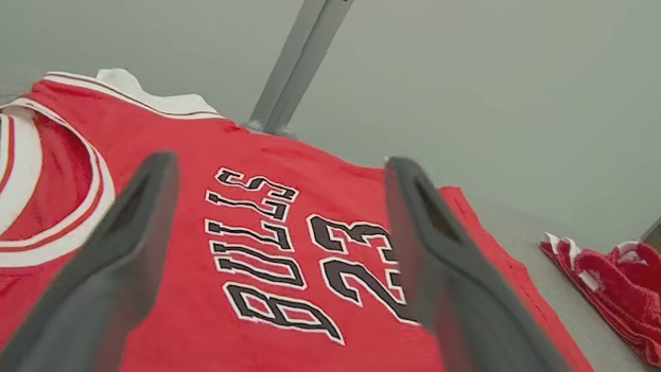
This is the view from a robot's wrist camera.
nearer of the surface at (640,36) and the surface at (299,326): the surface at (299,326)
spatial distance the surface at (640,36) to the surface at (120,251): 42 inches
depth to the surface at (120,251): 3 inches
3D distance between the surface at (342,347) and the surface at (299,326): 1 inch
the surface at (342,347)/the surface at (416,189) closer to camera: the surface at (416,189)
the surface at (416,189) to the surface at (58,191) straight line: 9 inches
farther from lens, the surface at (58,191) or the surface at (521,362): the surface at (58,191)
